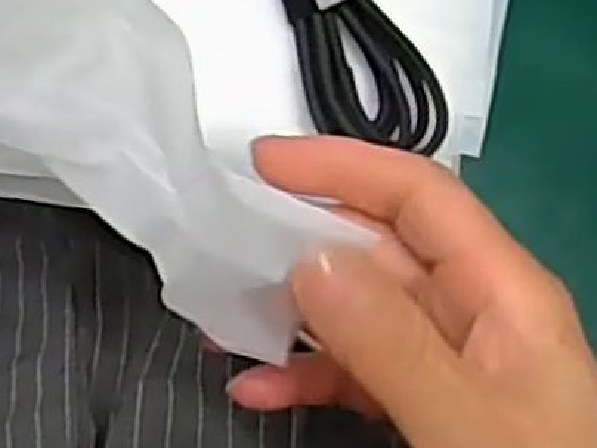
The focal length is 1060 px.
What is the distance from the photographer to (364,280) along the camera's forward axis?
0.739ft

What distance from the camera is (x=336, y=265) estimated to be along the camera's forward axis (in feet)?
0.736

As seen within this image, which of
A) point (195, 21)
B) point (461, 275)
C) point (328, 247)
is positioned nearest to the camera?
point (328, 247)

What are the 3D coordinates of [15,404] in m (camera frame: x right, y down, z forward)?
(-0.108, 0.069, 0.402)

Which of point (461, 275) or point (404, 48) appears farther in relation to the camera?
point (404, 48)

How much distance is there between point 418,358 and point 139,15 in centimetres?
9.2

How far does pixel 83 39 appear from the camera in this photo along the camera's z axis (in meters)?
0.207

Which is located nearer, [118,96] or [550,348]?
[118,96]

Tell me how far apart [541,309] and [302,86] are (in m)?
0.124

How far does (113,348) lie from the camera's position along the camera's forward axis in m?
0.423

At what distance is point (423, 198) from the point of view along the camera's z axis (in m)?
0.262

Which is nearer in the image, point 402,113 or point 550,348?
point 550,348

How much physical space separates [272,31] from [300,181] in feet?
0.268

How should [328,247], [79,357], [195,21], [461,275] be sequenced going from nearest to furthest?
1. [328,247]
2. [461,275]
3. [195,21]
4. [79,357]

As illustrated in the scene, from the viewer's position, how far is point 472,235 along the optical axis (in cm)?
25.5

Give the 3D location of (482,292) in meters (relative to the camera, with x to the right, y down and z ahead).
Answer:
(0.042, 0.016, 0.247)

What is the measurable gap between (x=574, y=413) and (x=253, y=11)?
0.167 meters

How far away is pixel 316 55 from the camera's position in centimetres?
33.3

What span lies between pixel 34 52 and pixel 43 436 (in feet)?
0.727

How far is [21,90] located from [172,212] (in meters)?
0.037

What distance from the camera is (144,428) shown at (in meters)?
0.380

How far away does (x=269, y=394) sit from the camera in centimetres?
28.2

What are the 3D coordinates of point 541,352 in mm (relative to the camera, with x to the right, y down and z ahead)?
(54, 28, 239)
